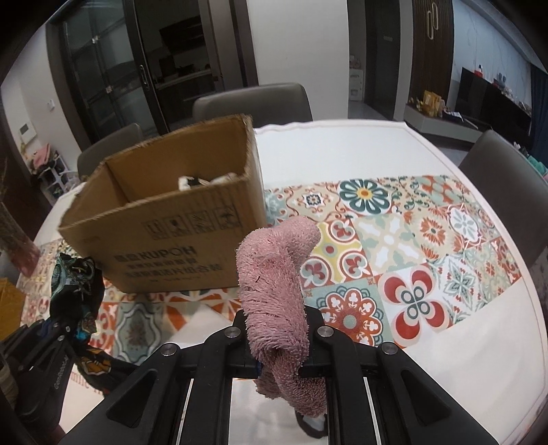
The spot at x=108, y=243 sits 16.0 cm from the camera.
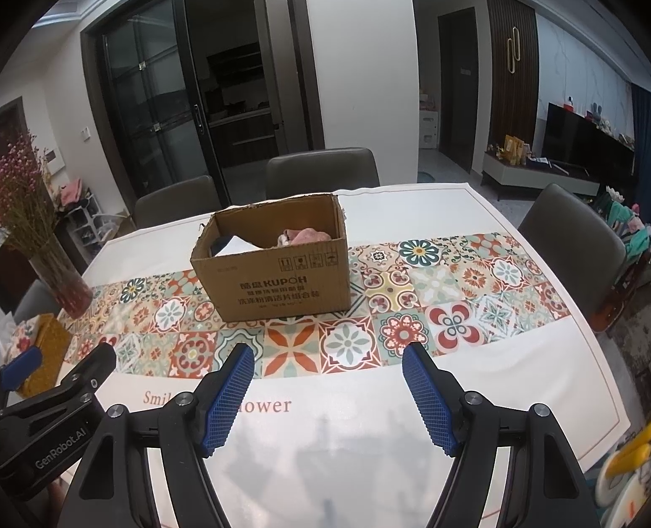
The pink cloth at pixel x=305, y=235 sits 44.4 cm from the camera.
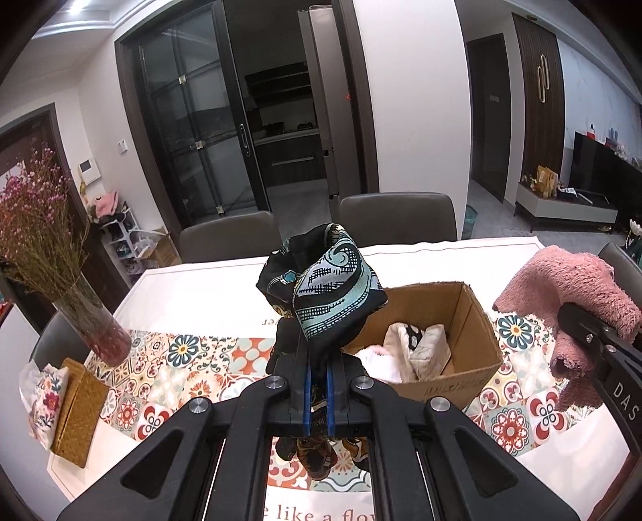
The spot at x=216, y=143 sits 136.0 cm from the camera.
